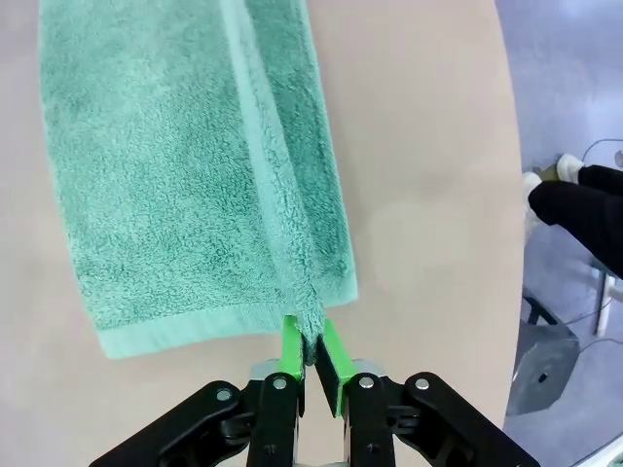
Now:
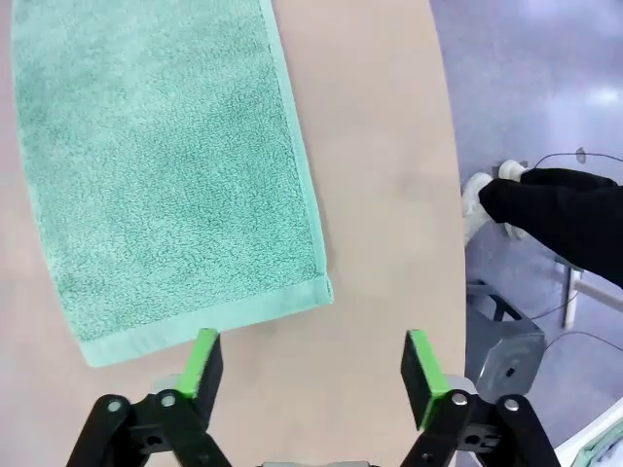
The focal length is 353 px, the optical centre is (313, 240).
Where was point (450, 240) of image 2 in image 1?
[504, 233]
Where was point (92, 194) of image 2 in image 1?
[115, 169]
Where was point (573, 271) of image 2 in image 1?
[608, 277]
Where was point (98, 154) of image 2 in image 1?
[123, 126]
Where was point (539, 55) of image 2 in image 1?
[577, 54]
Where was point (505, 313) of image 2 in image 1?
[540, 317]
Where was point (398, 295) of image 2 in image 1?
[447, 291]
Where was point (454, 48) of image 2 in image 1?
hidden
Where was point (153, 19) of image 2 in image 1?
out of view
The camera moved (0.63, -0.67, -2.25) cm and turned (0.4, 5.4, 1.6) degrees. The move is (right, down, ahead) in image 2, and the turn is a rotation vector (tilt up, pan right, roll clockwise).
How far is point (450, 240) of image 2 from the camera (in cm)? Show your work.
Match in image 1: (504, 233)
Lens distortion: too large to triangulate
Depth ≈ 23.9 cm
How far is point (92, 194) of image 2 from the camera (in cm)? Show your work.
Match in image 1: (115, 169)
Lens distortion: too large to triangulate
Depth ≈ 19.0 cm
